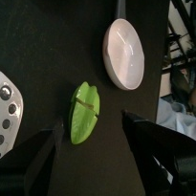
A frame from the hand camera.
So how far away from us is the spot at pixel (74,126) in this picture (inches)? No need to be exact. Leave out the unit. 9
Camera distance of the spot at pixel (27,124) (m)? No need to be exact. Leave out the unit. 0.20
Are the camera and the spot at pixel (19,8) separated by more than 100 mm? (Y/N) Y
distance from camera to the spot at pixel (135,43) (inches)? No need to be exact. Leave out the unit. 13
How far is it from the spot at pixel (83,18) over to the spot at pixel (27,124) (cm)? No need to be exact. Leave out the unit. 16
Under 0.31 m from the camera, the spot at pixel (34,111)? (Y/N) Y
